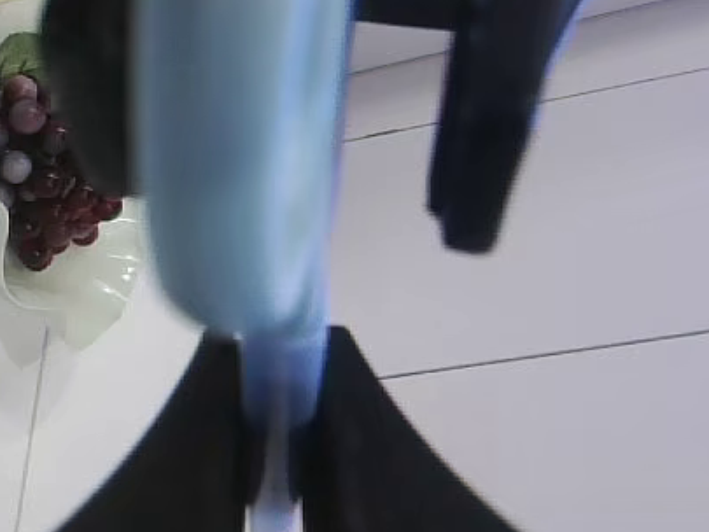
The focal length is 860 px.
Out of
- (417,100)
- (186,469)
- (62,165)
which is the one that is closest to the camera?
(186,469)

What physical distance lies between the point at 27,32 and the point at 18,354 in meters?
0.195

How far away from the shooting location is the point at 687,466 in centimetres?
100.0

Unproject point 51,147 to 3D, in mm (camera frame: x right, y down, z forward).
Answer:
(-166, -64, 456)

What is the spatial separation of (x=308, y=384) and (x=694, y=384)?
1.029m

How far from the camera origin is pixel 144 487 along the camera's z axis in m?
0.080

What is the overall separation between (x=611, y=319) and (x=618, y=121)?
1.067 ft

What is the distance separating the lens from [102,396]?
62.1 cm

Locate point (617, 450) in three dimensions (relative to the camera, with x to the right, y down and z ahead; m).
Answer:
(0.291, 0.203, 1.027)

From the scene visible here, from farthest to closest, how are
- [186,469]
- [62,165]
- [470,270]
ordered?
[470,270] > [62,165] > [186,469]

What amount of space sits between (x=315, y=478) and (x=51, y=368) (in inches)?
19.39

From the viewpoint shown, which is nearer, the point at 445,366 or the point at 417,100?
the point at 445,366

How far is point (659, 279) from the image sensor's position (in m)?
1.123

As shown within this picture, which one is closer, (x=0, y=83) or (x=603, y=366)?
(x=0, y=83)

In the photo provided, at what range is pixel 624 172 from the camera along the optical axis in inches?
48.06

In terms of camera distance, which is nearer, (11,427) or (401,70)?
(11,427)

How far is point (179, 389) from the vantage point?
0.098 meters

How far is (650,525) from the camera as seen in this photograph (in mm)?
979

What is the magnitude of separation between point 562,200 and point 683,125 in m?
0.204

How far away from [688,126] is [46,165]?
101.5cm

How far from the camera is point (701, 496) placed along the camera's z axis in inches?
38.65

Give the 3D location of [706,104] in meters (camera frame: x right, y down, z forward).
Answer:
(0.495, -0.231, 1.253)

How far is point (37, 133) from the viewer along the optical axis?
45.4 cm
